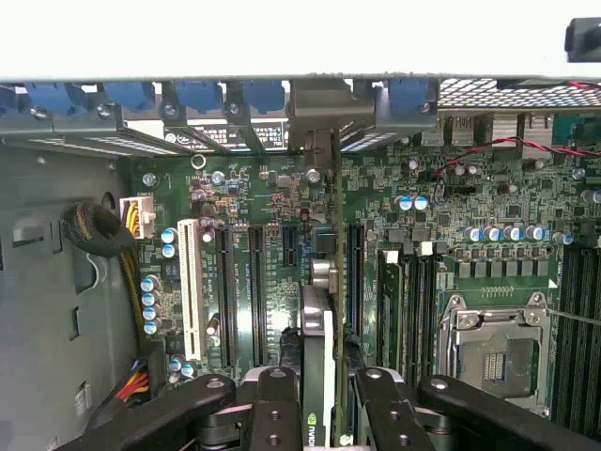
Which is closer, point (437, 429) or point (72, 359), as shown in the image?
point (437, 429)

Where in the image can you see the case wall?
[236, 67]

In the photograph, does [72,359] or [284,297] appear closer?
[72,359]

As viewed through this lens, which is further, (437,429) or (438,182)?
(438,182)

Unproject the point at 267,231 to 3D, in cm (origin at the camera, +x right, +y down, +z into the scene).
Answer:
(-2.0, 0.1, 23.3)

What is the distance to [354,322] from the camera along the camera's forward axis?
239mm

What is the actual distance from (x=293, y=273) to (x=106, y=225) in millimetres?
111

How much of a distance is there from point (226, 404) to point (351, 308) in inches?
5.99

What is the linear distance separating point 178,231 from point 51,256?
0.074 metres

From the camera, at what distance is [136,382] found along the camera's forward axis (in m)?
0.205

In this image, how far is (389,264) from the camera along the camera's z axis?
0.237 m

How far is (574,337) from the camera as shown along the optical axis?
0.250 metres

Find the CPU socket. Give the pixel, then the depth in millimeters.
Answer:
(494, 343), 247 millimeters

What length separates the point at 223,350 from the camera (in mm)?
238

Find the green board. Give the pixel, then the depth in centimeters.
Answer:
(442, 203), 23.6 centimeters

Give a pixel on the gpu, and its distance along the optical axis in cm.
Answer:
(317, 323), 13.5 cm

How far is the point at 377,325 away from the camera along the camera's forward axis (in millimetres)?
241

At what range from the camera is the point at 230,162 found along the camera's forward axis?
0.226 metres

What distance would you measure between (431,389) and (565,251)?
20.5 cm

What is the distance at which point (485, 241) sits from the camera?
24.0 centimetres

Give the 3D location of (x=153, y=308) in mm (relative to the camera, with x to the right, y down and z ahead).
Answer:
(-91, 49, 231)
